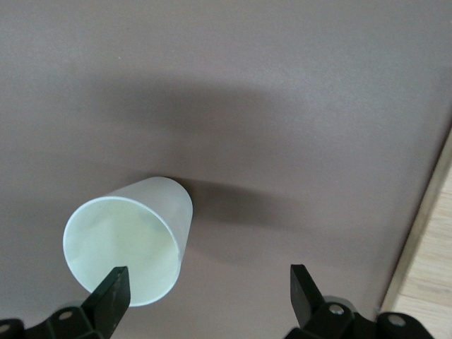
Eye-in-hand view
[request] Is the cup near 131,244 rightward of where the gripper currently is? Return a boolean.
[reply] false
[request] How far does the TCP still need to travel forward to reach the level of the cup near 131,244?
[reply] The remaining forward travel before the fingers are even with the cup near 131,244 is 58 millimetres.
